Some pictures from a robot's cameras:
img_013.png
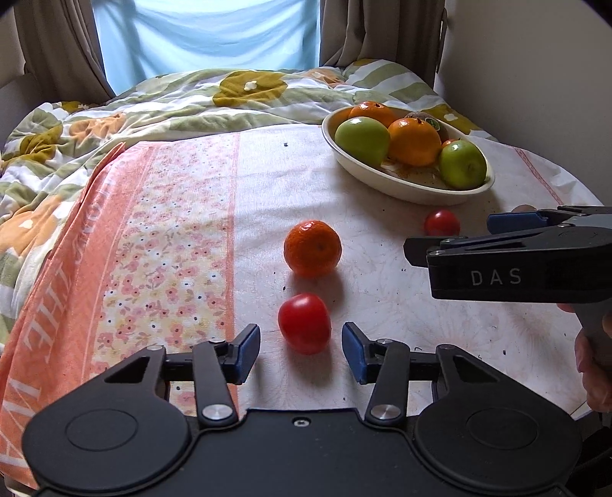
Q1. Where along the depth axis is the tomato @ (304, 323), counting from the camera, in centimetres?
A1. 15.4 cm

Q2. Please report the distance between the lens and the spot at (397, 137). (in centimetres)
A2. 25.7 cm

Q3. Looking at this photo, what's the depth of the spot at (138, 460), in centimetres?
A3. 4.0 cm

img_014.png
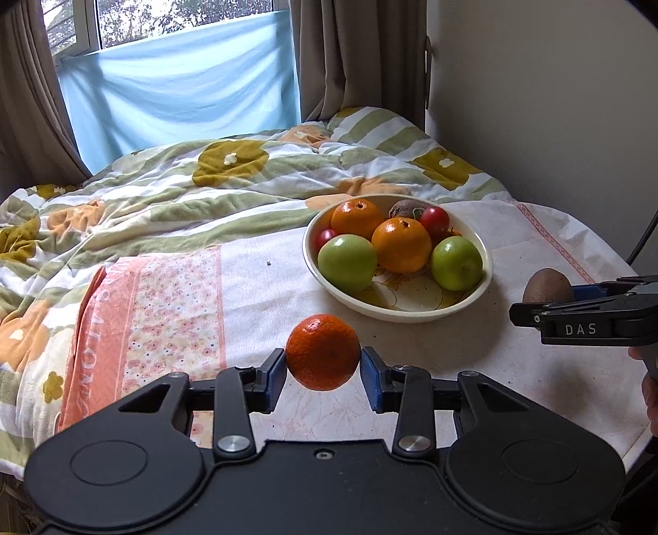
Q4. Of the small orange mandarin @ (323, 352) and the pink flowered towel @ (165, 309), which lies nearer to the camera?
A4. The small orange mandarin

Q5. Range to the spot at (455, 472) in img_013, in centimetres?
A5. 3.8 cm

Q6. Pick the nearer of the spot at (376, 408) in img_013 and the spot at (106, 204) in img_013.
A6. The spot at (376, 408) in img_013

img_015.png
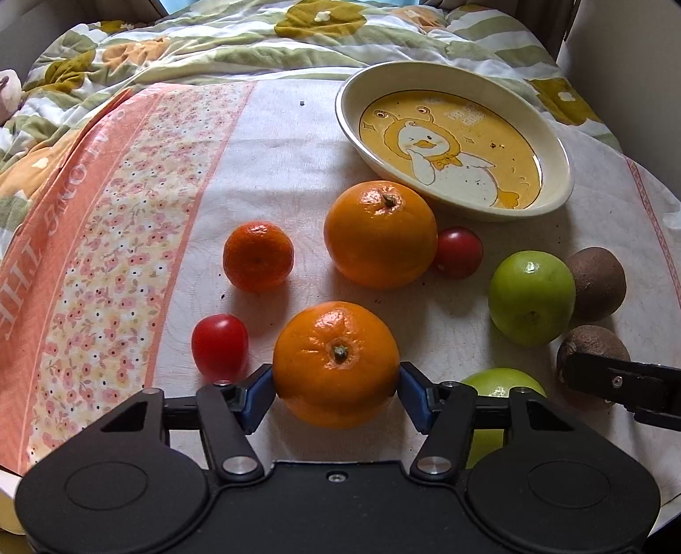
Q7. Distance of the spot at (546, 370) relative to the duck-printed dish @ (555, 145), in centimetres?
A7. 19.3 cm

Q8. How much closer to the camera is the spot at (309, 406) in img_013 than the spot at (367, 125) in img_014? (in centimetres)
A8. 89.5 cm

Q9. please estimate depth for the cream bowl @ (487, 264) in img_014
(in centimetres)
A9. 27.8 cm

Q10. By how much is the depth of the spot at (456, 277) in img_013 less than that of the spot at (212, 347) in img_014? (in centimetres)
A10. 16.3 cm

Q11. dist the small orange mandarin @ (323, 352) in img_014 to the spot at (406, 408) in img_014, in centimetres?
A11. 6.1 cm

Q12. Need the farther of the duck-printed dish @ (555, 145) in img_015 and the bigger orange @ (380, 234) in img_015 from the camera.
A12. The duck-printed dish

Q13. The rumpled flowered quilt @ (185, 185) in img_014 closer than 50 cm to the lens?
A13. No

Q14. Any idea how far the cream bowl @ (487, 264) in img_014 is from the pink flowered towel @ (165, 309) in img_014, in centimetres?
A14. 33.7 cm

